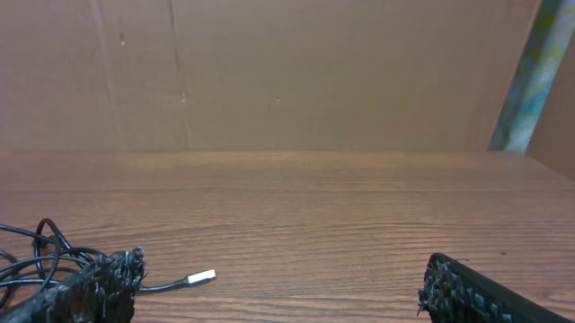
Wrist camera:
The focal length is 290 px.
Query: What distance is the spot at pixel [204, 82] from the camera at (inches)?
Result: 23in
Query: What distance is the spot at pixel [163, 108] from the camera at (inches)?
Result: 23in
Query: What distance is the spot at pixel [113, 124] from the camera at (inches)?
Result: 24in
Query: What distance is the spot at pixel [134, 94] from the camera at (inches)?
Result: 23in
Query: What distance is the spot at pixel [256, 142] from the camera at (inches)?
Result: 25in
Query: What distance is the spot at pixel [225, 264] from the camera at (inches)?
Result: 13in
